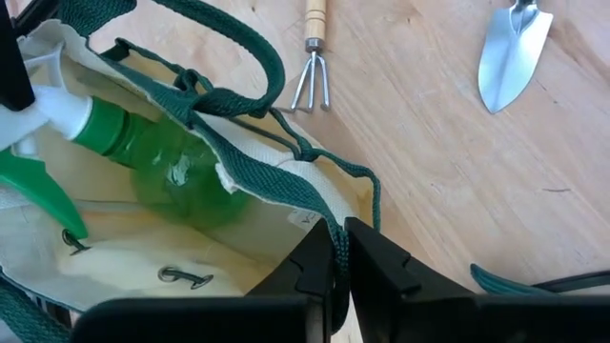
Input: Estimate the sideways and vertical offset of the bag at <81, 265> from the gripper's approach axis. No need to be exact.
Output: left: 125 mm, down: 41 mm
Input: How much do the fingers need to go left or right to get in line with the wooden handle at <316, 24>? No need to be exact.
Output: left: 3 mm
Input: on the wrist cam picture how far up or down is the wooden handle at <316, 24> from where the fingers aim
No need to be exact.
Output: up: 85 mm
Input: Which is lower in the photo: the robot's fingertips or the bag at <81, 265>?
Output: the bag at <81, 265>
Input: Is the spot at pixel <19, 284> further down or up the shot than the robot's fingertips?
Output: down
